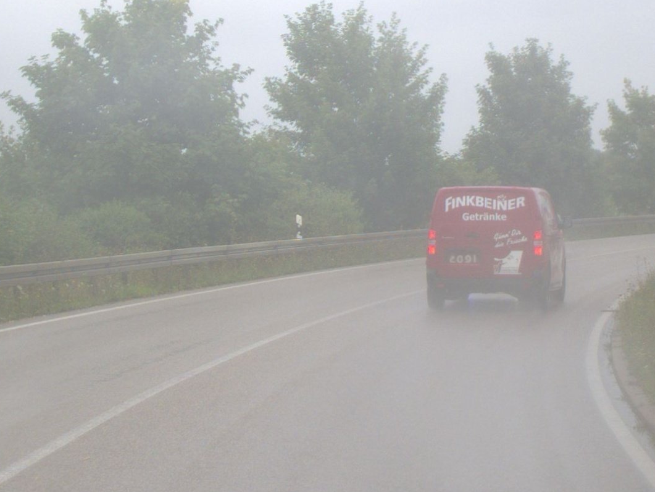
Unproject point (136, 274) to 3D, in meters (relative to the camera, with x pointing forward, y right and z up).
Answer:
(37.49, -3.40, -0.50)

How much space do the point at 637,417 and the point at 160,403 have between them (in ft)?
12.3

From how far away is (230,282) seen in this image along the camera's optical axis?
41.2 metres

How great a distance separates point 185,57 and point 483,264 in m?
20.9

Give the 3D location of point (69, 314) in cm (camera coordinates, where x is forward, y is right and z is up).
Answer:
(2990, -366, -97)

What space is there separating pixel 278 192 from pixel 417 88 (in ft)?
57.4

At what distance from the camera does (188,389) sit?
59.9 ft

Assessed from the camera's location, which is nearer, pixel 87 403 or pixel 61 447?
pixel 61 447

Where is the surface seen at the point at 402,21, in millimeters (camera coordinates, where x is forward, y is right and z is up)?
(67997, 2423, 7151)

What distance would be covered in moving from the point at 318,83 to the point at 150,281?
110ft

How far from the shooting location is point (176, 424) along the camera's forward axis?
15422mm

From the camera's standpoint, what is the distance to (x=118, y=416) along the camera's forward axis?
15.5 m

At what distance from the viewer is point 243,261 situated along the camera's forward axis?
44.9 metres

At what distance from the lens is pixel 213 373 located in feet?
65.1

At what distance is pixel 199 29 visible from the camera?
51.0 meters

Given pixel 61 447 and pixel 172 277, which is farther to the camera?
pixel 172 277

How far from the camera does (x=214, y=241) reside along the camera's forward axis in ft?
159

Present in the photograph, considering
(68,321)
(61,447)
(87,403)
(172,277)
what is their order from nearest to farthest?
(61,447), (87,403), (68,321), (172,277)

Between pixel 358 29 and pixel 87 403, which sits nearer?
pixel 87 403

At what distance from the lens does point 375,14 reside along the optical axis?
220 ft

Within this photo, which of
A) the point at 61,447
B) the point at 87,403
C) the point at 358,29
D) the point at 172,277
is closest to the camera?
the point at 61,447

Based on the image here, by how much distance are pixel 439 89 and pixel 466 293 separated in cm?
3749

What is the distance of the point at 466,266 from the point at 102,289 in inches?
270
